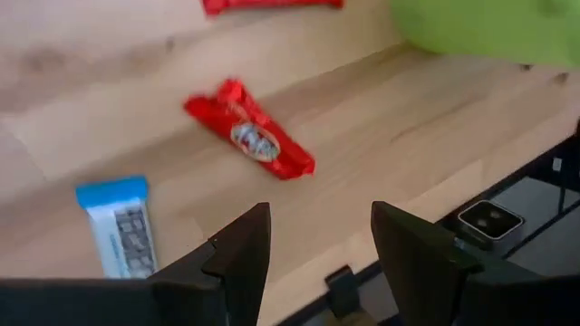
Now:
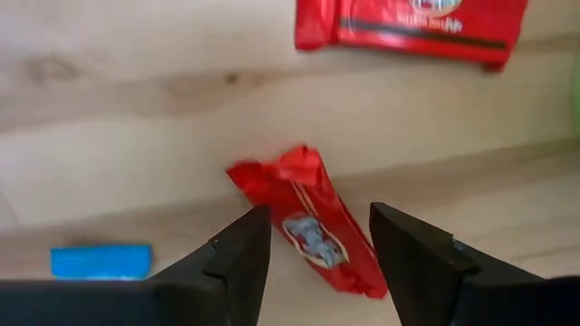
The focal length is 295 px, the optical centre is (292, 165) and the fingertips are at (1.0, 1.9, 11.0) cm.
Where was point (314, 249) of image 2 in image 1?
[256, 148]
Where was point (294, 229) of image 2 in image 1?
[239, 137]
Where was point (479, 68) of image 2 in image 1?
[327, 7]
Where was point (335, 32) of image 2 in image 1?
out of view
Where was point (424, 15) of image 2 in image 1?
out of view
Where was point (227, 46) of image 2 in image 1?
[161, 22]
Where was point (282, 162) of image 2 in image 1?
[219, 92]
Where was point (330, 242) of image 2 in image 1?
[265, 139]
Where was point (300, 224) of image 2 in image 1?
[241, 130]
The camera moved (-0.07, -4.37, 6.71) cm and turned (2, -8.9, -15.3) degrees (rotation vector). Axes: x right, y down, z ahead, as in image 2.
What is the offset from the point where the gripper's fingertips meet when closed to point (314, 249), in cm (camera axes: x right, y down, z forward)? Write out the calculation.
Match in image 1: (256, 148)
Lens distortion: small
With the camera's turn undone = (256, 148) rotated by (-2, 8.9, 15.3) degrees = (306, 156)
Parallax in y = 156 - 249 = -93 px
Pixels from centre = 156 - 165 = -9 px
Depth = (focal length × move down - pixels from centre × move ahead) / parallax = (295 × (-4.37) - (-9) × 6.71) / (-93) = (-1289.15 - (-60.39)) / (-93) = -1228.76 / (-93) = 13.2 cm
Right of the camera = (x - centre x) × depth / focal length = (314 - 292) × 13.2 / 295 = 1.0 cm
Down from the camera = (y - centre y) × depth / focal length = (249 - 165) × 13.2 / 295 = 3.8 cm
From the fingertips = (right, down, depth) - fingertips = (1.0, 3.8, 13.2) - (1.0, 1.9, 11.0) = (0.0, 1.9, 2.2) cm
Between the fingers? no
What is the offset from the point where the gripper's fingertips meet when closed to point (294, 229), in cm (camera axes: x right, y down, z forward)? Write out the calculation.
Match in image 1: (239, 137)
Lens distortion: small
With the camera's turn undone = (239, 137) rotated by (-2, 8.9, 15.3) degrees = (293, 141)
Parallax in y = 141 - 229 = -88 px
Pixels from centre = 141 - 165 = -24 px
Depth = (focal length × move down - pixels from centre × move ahead) / parallax = (295 × (-4.37) - (-24) × 6.71) / (-88) = (-1289.15 - (-161.04)) / (-88) = -1128.11 / (-88) = 12.8 cm
Right of the camera = (x - centre x) × depth / focal length = (294 - 292) × 12.8 / 295 = 0.1 cm
Down from the camera = (y - centre y) × depth / focal length = (229 - 165) × 12.8 / 295 = 2.8 cm
From the fingertips = (right, down, depth) - fingertips = (0.1, 2.8, 12.8) - (1.0, 1.9, 11.0) = (-0.9, 0.9, 1.8) cm
Between the fingers? maybe
